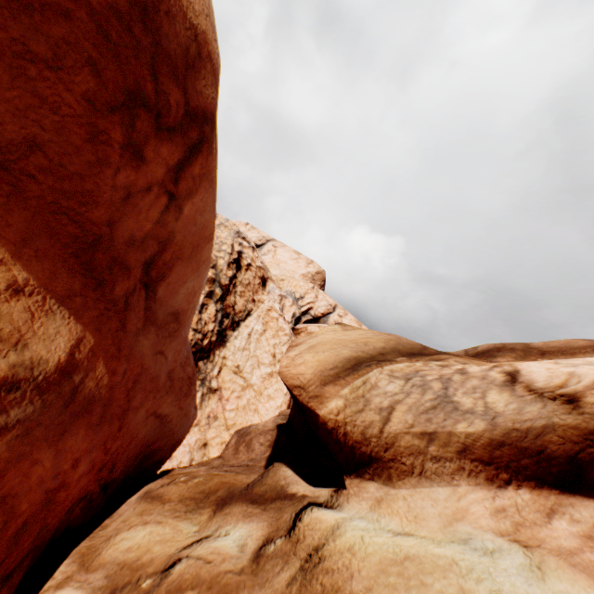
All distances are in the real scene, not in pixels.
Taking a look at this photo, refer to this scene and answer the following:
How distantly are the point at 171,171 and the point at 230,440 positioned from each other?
7210 mm

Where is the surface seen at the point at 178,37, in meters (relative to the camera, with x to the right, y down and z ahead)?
(-1.49, -3.27, 3.74)

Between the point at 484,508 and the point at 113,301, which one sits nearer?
the point at 484,508

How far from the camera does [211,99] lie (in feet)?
15.3

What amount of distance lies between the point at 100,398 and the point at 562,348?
903cm

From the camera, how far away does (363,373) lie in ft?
13.9

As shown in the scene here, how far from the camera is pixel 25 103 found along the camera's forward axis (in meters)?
2.59

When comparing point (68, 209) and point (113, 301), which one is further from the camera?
point (113, 301)

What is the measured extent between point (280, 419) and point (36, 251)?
818cm

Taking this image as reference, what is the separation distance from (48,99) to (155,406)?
5.40 meters

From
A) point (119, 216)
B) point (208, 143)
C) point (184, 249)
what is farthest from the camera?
point (184, 249)

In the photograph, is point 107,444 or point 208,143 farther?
point 208,143

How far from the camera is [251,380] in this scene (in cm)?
2947

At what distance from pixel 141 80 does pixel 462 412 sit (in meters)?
5.40

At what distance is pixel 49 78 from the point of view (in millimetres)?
2660

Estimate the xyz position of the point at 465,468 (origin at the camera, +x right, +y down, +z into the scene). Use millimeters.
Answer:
(1983, 2016, 3496)

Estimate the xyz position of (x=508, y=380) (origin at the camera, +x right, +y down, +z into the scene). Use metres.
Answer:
(2.48, 0.98, 3.49)

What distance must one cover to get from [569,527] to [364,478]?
2045mm

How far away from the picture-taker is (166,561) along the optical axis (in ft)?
11.3

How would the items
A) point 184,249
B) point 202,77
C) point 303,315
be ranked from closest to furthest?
point 202,77 < point 184,249 < point 303,315

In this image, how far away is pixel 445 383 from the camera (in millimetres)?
3803

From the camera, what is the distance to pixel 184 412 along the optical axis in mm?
7930

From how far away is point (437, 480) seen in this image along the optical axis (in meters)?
3.58
